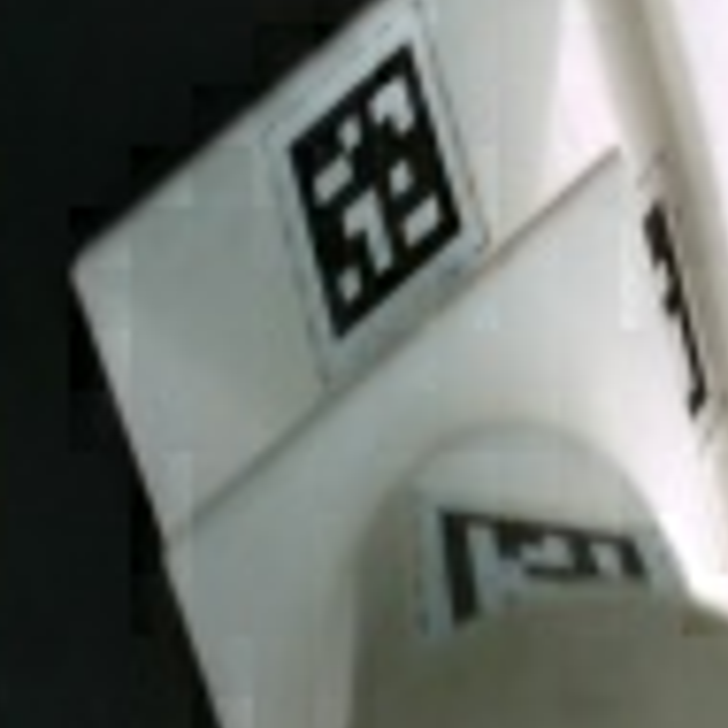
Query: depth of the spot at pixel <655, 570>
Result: 0.122 m
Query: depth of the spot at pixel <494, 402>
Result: 0.132 m
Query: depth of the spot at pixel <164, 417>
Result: 0.185 m
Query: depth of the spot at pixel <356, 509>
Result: 0.134 m
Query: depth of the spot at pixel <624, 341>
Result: 0.132 m
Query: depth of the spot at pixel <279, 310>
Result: 0.179 m
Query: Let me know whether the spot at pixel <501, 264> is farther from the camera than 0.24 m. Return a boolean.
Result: false
